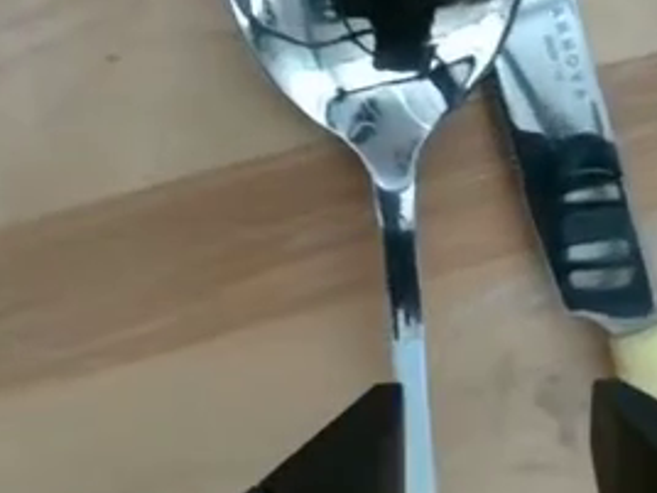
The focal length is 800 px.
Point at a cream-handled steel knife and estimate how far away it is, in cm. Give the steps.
Location: (550, 104)
Edge pixels: (523, 182), (617, 154)
Size in pixels = √((617 - 523)² + (182 - 154)²) = 98 px
Real size ≈ 1.6 cm
Depth = focal length × real size / size in pixels = 800 × 1.6 / 98 = 13.1 cm
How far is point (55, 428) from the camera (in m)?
0.130
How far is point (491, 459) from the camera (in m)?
0.145
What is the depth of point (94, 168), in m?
0.119
